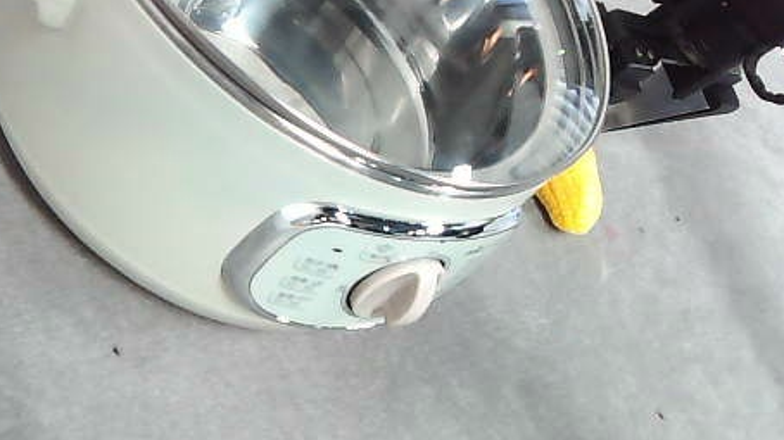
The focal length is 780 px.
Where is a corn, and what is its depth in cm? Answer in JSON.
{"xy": [570, 195], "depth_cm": 51.0}
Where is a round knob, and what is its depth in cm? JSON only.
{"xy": [398, 294], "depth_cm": 30.4}
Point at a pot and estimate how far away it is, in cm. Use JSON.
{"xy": [294, 118], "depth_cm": 24.4}
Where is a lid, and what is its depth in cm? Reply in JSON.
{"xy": [427, 49], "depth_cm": 40.7}
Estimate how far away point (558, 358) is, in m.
0.475
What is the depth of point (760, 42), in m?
0.409
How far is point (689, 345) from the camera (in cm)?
54.6
